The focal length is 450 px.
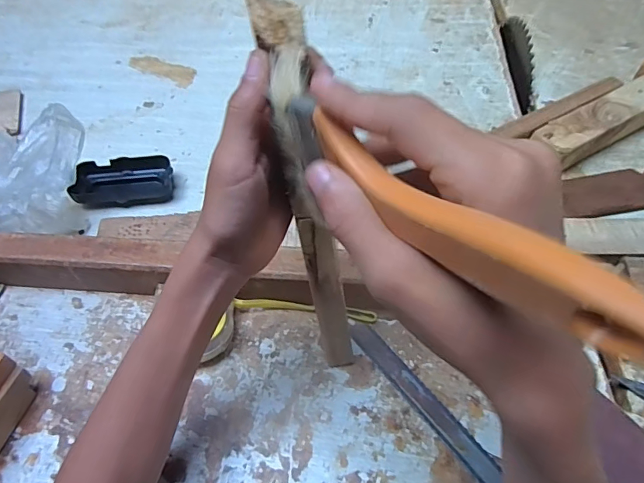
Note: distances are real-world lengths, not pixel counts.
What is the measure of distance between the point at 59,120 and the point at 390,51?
457mm

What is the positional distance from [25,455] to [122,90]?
47.8 cm

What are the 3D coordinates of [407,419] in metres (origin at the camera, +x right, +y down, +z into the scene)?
(0.064, 0.142, 0.359)

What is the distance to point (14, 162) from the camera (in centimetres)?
38.5

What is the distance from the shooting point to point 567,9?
74.5 cm

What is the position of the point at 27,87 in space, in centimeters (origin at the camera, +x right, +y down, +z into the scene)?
(-41.4, -21.3, 60.1)

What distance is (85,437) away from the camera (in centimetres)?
25.2

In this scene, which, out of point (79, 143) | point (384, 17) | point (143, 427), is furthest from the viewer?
point (384, 17)

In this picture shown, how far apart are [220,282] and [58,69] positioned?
573 mm

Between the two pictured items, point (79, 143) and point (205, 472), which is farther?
point (79, 143)

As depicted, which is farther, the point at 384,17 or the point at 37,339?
the point at 384,17

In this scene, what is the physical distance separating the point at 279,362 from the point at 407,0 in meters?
0.631

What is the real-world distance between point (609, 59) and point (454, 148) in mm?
643

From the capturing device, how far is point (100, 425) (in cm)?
25.0

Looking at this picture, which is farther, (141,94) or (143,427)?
(141,94)

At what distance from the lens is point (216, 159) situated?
0.732 feet

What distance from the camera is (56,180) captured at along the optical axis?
424 mm

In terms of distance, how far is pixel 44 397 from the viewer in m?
0.347

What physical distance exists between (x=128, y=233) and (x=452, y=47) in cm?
51.4

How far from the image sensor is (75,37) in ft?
2.258

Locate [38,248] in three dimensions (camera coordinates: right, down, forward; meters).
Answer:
(-0.263, 0.007, 0.386)

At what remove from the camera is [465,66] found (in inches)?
25.86

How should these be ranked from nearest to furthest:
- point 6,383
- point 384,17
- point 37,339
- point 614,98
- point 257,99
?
point 257,99
point 6,383
point 37,339
point 614,98
point 384,17
